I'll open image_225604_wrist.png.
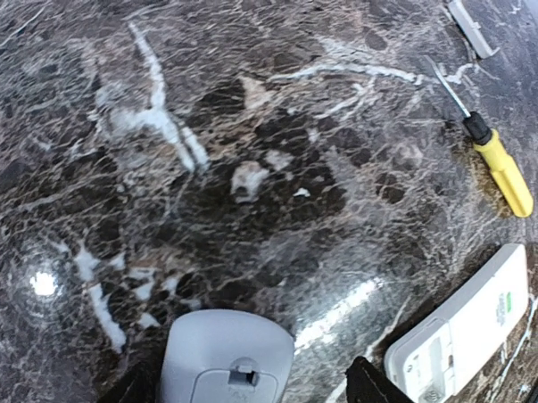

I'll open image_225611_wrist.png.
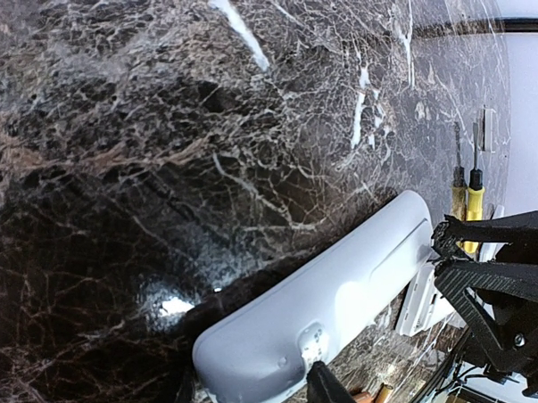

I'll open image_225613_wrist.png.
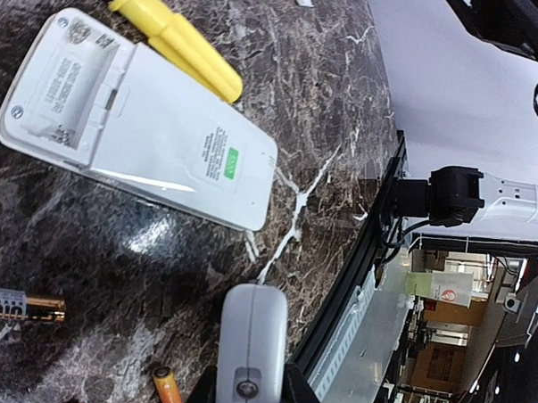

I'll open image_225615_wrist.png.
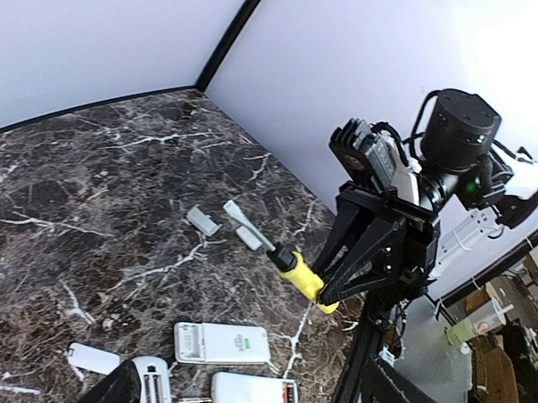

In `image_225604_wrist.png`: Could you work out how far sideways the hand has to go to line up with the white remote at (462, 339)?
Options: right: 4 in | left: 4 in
right: 4 in
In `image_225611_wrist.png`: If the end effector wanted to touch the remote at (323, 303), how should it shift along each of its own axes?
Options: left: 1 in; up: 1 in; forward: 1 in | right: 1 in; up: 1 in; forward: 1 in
right: 1 in; up: 1 in; forward: 1 in
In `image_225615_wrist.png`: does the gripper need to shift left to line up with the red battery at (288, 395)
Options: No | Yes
No
